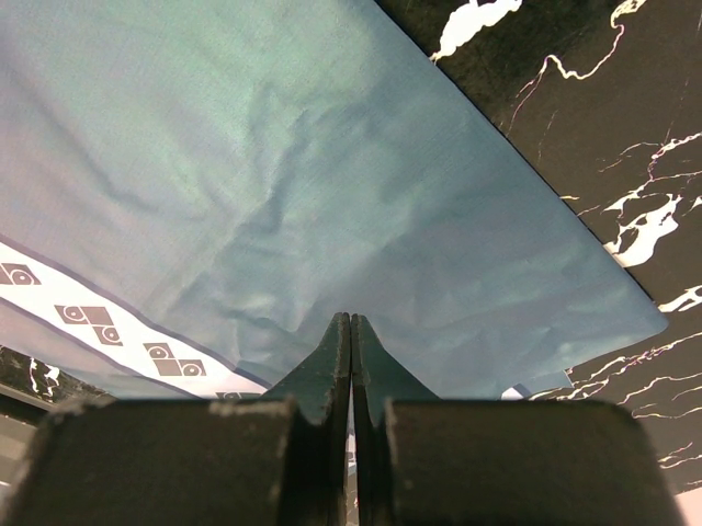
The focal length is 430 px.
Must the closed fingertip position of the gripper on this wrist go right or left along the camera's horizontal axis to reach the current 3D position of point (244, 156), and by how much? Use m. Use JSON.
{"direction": "left", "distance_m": 0.045}

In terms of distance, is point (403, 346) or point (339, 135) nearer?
point (339, 135)

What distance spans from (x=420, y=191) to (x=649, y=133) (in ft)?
0.298

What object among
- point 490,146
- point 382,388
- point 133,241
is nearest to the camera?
point 382,388

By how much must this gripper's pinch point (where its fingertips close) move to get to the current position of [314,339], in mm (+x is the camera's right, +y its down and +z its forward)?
(-22, 22, 98)

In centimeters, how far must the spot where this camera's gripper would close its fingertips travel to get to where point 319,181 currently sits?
6.8

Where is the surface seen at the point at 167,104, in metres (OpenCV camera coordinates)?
(-0.074, -0.064, 0.168)

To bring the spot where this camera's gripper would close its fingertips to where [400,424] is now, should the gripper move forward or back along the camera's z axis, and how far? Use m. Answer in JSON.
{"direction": "back", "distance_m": 0.116}

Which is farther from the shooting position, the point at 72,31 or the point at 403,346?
the point at 403,346

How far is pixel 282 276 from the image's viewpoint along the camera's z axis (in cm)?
22.0

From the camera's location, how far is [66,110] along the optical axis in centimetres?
17.2

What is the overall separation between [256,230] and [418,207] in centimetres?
7.6

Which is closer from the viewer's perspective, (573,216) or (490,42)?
(490,42)

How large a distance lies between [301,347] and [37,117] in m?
0.167

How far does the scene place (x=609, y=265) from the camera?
203 millimetres

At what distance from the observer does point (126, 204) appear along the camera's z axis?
199 millimetres

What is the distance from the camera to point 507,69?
154mm

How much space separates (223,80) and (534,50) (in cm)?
11.4

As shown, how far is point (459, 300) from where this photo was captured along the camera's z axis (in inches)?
8.74

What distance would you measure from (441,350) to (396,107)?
141mm

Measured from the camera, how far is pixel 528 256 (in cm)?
20.2

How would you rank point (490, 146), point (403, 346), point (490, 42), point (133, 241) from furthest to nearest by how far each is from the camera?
point (403, 346), point (133, 241), point (490, 146), point (490, 42)

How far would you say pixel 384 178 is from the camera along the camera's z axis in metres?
0.182

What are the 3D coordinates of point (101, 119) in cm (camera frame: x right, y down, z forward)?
(-10.4, -6.0, 17.4)

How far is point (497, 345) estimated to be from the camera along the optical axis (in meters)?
0.241

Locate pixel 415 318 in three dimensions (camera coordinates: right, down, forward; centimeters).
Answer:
(3.2, 2.7, 23.2)

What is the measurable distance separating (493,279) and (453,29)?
11.5 cm
